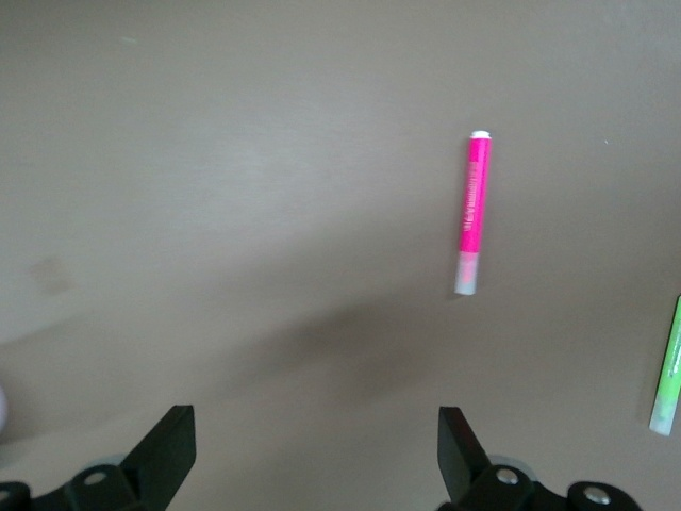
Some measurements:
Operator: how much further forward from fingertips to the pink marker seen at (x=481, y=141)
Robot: Roughly 17.5 cm
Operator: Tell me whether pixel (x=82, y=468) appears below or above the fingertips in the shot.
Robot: Below
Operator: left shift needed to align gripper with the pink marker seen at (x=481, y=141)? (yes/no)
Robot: No
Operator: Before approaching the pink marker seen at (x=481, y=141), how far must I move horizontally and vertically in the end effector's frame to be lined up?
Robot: Right by 11.9 cm, up by 14.2 cm
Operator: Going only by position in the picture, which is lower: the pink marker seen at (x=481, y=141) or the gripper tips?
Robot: The gripper tips
